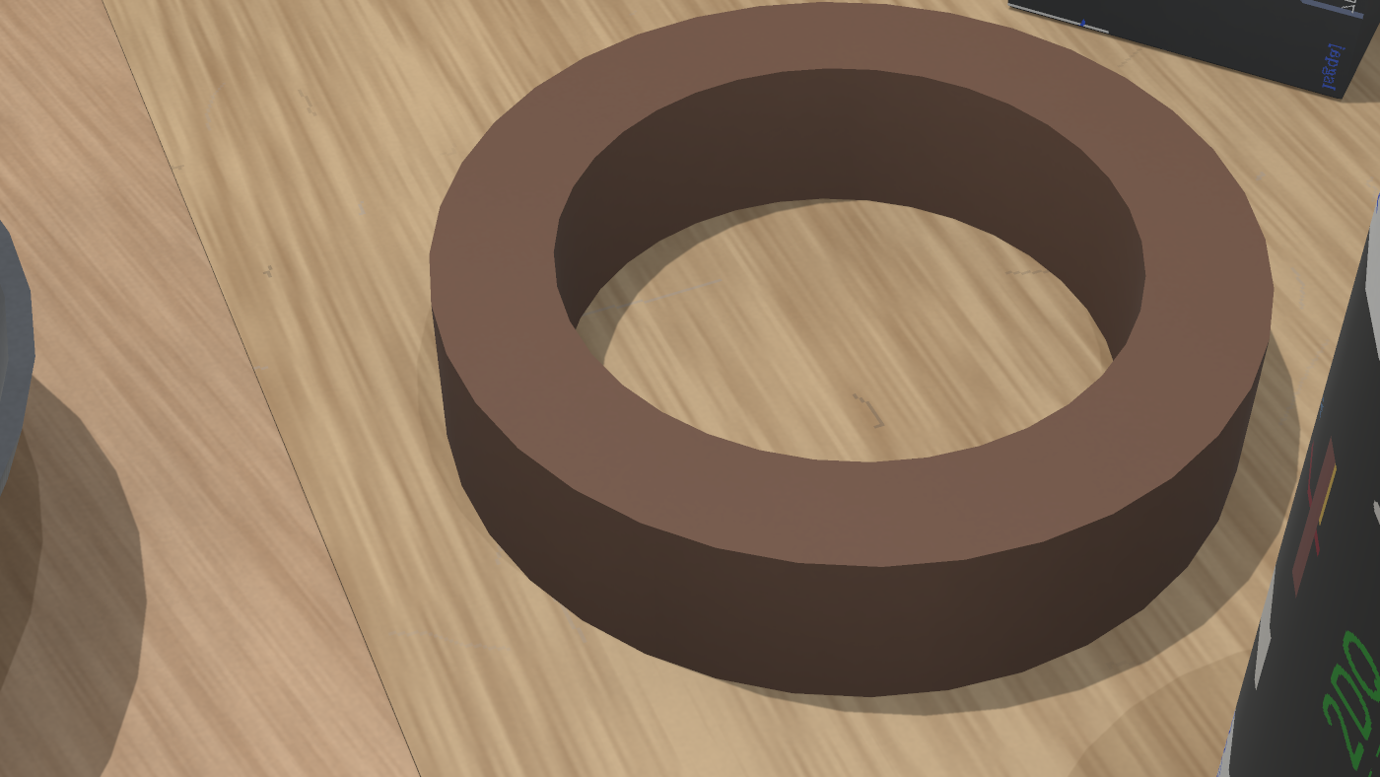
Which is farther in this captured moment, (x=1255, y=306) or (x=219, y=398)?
(x=219, y=398)

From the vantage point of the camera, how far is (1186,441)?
10.32 inches

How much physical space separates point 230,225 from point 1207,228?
0.460 feet

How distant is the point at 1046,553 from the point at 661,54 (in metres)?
0.10

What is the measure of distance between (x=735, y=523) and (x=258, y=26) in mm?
152

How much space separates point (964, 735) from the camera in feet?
0.86

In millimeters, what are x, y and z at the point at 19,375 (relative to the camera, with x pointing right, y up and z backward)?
(-76, 2, -251)

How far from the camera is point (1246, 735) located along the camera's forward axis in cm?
19.4

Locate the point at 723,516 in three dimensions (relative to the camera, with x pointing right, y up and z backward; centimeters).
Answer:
(0.4, -1.5, -25.4)

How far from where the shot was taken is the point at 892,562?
249mm

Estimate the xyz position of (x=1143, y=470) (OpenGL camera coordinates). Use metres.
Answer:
(0.053, -0.010, -0.259)

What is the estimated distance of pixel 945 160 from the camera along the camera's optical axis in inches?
12.62

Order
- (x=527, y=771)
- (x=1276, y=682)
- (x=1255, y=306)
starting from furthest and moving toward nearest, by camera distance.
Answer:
1. (x=1255, y=306)
2. (x=527, y=771)
3. (x=1276, y=682)

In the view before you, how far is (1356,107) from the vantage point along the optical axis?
345 mm

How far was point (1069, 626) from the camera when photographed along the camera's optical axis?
26.6 cm

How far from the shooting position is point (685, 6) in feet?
1.20

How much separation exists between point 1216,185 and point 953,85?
0.131 ft

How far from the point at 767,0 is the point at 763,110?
0.06m

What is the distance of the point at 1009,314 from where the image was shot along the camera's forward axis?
0.31 m

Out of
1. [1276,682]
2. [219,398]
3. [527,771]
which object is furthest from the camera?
[219,398]

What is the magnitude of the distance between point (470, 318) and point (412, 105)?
0.262 ft

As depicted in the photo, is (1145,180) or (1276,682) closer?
(1276,682)
